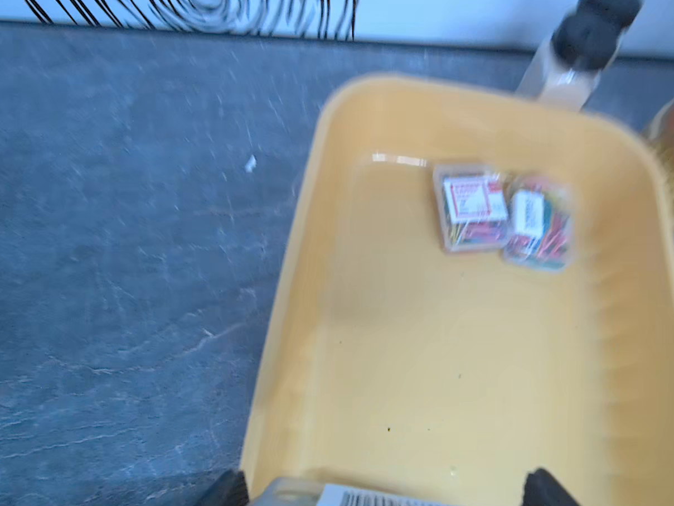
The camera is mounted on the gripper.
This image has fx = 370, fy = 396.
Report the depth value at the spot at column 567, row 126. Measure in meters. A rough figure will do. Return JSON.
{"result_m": 0.27}
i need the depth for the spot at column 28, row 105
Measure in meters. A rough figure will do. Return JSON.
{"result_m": 0.36}
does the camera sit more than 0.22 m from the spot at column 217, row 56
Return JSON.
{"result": true}
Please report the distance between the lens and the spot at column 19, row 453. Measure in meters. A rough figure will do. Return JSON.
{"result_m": 0.26}
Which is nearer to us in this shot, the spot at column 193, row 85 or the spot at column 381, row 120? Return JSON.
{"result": "spot at column 381, row 120"}
